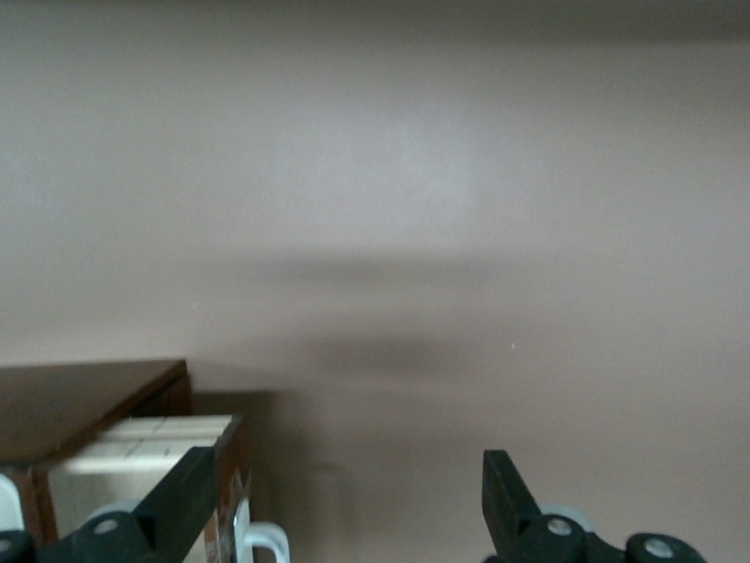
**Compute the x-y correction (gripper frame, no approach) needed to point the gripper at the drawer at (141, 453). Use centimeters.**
15.6 centimeters to the left, then 9.0 centimeters down

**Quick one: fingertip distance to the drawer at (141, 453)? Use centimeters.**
23.2 centimeters

